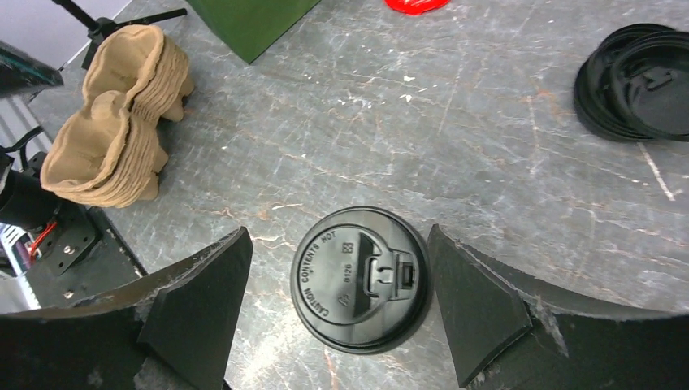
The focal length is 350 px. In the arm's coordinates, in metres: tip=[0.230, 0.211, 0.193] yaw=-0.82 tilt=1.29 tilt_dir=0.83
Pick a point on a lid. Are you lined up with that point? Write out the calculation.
Lid: pixel (360, 280)
Spot straight below the gripper: (368, 264)
Error right in the image ~ -0.005 m
Error up in the image ~ -0.009 m
Image right, in the arm's axes = (cos(yaw), sin(yaw)) = (cos(-0.82), sin(-0.82)) = (0.682, -0.731)
Image up, in the arm's axes = (-sin(yaw), cos(yaw)) = (0.731, 0.682)
Move = error right * image right + error up * image up = -0.005 * (0.682, -0.731) + (-0.009) * (0.731, 0.682) = (-0.010, -0.002) m
Goal = tip + move = (0.230, 0.211) + (-0.010, -0.002) = (0.220, 0.209) m
Length of the move = sqrt((-0.010)**2 + (-0.002)**2) = 0.010 m
Lined up (within 0.02 m)? 0.010 < 0.02, so yes
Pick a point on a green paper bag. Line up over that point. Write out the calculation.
Green paper bag: pixel (247, 22)
Spot straight below the gripper: (368, 264)
Error right in the image ~ -0.151 m
Error up in the image ~ 0.308 m
Image right, in the arm's axes = (cos(yaw), sin(yaw)) = (cos(-0.82), sin(-0.82)) = (0.682, -0.731)
Image up, in the arm's axes = (-sin(yaw), cos(yaw)) = (0.731, 0.682)
Move = error right * image right + error up * image up = -0.151 * (0.682, -0.731) + 0.308 * (0.731, 0.682) = (0.122, 0.320) m
Goal = tip + move = (0.230, 0.211) + (0.122, 0.320) = (0.352, 0.531) m
Length of the move = sqrt(0.122**2 + 0.320**2) = 0.342 m
Already lined up (within 0.02 m)? 0.342 >= 0.02, so no
